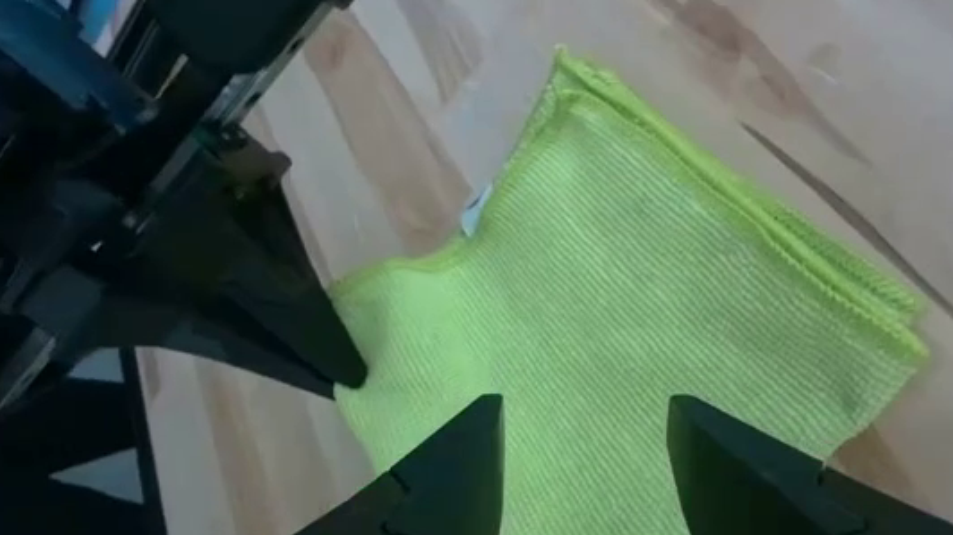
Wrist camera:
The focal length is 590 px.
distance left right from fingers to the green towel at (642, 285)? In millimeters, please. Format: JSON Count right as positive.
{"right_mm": 20}

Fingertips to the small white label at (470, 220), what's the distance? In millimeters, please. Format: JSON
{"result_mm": 139}

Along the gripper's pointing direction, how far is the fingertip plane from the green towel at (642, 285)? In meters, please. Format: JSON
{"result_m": 0.080}

